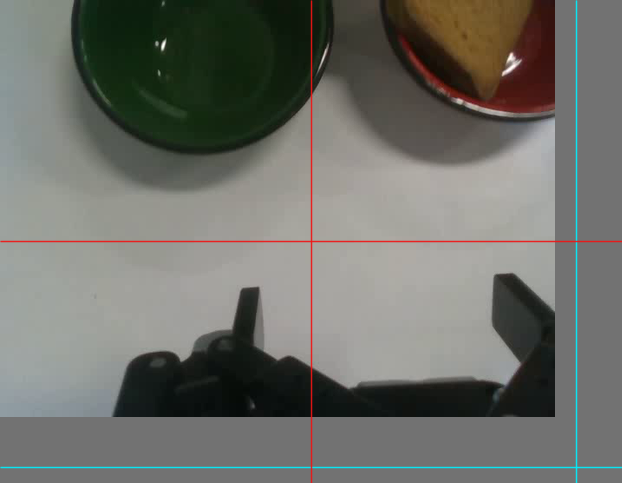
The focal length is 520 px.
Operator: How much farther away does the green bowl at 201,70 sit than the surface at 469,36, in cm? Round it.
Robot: about 7 centimetres
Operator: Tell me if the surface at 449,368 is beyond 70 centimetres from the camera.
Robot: no
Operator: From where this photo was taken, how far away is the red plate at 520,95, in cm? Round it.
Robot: about 37 centimetres
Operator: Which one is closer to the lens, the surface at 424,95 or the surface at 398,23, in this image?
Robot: the surface at 398,23
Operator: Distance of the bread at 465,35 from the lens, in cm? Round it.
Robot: about 33 centimetres
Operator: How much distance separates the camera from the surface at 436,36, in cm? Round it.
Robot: about 33 centimetres
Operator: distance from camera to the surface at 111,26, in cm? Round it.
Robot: about 36 centimetres
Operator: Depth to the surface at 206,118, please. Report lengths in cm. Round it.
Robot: about 38 centimetres
